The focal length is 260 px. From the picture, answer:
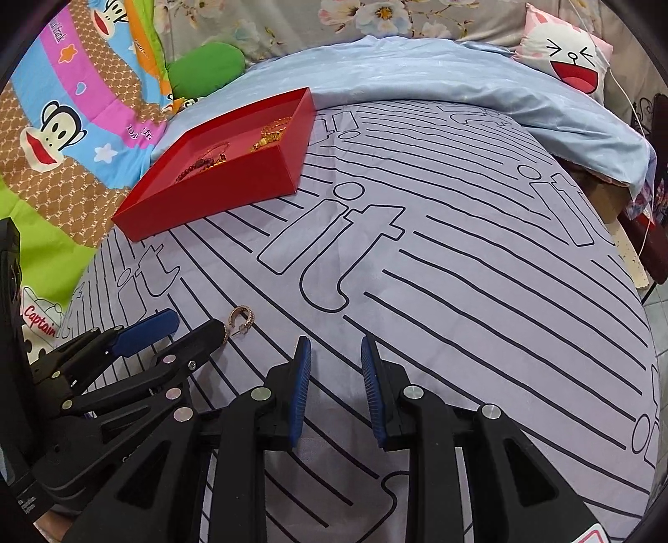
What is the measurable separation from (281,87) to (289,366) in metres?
0.547

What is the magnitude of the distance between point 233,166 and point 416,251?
15.9cm

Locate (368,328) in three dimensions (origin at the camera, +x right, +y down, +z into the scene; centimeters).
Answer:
(1.8, 2.5, 13.6)

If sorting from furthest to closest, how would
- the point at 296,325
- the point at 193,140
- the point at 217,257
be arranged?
the point at 193,140 → the point at 217,257 → the point at 296,325

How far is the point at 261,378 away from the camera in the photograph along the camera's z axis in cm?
13.2

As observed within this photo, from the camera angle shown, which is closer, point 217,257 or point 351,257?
point 351,257

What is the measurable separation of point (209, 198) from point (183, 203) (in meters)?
0.032

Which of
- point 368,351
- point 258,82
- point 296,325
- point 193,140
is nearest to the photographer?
point 368,351

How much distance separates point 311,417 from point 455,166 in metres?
0.224

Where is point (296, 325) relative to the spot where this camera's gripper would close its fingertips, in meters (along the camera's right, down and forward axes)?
(-0.024, -0.011, 0.018)

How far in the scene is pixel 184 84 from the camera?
0.650 metres

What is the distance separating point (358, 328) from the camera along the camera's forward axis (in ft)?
0.449

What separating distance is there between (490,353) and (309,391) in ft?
0.310

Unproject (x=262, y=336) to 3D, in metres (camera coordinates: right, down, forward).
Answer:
(-0.043, 0.033, 0.148)

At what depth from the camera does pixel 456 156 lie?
0.682ft

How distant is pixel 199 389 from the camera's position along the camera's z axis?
135mm

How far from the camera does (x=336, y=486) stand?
0.304 ft

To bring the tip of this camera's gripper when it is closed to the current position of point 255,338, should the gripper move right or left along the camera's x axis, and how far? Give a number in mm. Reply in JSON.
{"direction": "left", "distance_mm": 49}

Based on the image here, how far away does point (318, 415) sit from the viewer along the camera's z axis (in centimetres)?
11.5

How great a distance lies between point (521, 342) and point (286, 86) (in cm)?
56.4

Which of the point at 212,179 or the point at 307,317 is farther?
the point at 212,179

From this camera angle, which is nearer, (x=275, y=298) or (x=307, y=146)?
(x=275, y=298)

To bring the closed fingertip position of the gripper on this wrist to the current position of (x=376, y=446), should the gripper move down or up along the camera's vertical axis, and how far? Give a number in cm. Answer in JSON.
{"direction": "down", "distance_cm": 3.9}

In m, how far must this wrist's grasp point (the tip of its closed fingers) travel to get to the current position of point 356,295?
0.036

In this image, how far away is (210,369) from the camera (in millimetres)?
142

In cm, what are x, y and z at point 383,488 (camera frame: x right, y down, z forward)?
(2.2, 9.4, 8.7)

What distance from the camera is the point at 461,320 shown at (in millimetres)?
125
